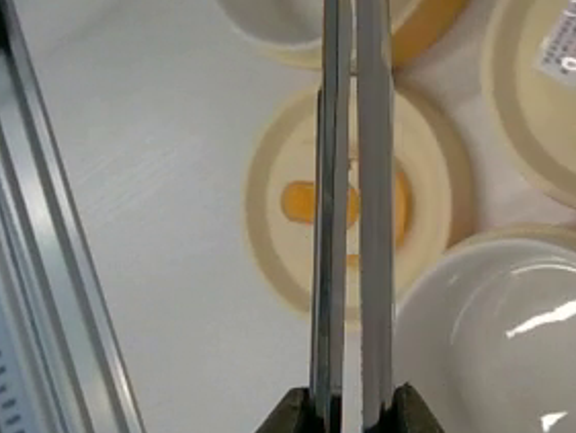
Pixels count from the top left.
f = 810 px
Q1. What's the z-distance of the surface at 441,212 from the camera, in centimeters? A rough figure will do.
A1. Looks like 33 cm.

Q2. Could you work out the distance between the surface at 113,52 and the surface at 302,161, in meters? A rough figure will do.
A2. Just about 0.16 m.

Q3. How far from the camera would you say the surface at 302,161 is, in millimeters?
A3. 373 mm from the camera.

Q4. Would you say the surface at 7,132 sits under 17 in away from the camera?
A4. No

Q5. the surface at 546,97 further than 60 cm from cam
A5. No

